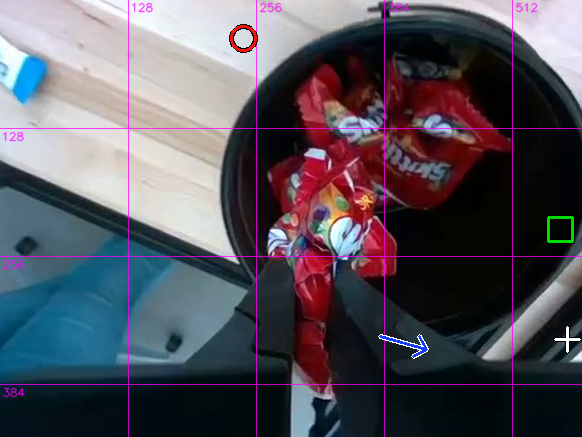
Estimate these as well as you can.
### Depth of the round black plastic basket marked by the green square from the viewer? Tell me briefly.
Estimated at 17.3cm.

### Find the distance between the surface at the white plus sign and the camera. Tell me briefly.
Close to 31.3cm.

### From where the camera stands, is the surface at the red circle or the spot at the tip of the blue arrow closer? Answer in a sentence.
Pretty sure it's the spot at the tip of the blue arrow.

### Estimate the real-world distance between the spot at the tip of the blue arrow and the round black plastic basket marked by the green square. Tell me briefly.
Around 14.5cm, point to point.

